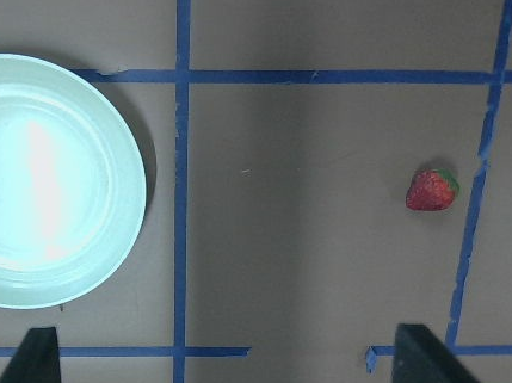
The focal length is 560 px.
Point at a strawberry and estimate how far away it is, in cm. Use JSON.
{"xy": [433, 189], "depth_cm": 42.1}
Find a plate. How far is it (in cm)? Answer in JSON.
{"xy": [14, 183], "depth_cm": 43.8}
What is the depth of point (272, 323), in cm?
48.5
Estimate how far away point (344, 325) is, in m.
0.486
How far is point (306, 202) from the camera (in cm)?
45.1
